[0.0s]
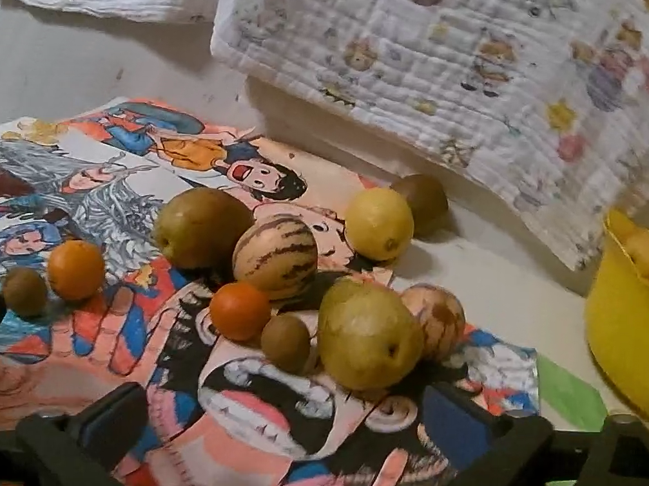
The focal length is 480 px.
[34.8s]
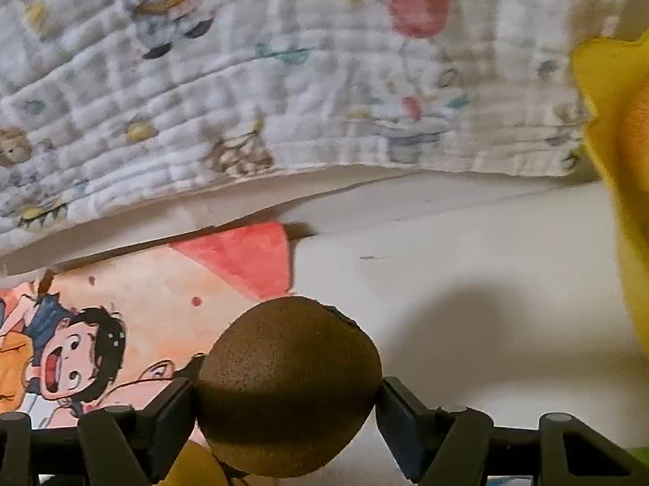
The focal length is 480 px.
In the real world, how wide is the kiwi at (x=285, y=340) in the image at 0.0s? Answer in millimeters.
About 28 mm, judging by the image.
